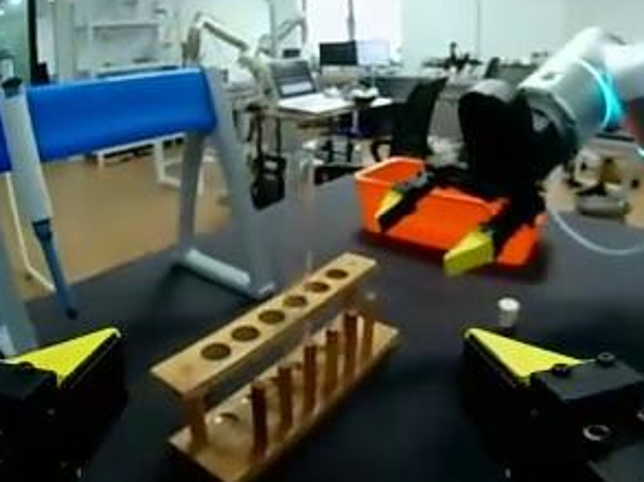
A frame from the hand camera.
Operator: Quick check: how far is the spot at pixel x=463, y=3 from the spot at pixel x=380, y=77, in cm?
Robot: Around 142.2 centimetres.
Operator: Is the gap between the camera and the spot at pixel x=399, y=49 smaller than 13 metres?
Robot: Yes.
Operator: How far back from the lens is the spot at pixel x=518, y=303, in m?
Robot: The spot at pixel x=518, y=303 sits about 0.528 metres away.
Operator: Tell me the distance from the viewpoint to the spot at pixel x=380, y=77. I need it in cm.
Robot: I'd estimate 554.7 centimetres.
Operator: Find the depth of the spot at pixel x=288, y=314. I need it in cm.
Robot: It's roughly 36.8 centimetres from the lens.
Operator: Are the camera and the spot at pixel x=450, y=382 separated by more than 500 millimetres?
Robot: No.
